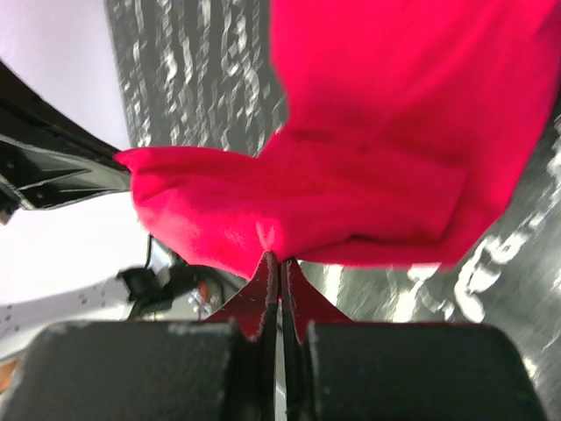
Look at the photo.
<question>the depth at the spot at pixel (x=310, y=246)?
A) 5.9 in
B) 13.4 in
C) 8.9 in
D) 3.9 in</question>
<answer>A</answer>
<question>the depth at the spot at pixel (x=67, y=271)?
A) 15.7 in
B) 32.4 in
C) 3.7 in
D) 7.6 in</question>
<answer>B</answer>
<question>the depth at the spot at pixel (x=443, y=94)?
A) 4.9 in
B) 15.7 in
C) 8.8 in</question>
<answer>C</answer>
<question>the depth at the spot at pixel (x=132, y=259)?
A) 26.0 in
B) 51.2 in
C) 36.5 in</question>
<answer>C</answer>
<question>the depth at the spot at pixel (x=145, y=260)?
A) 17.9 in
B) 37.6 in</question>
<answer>B</answer>
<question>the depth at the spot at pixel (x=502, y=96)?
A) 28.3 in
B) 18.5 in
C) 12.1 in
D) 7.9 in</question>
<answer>D</answer>
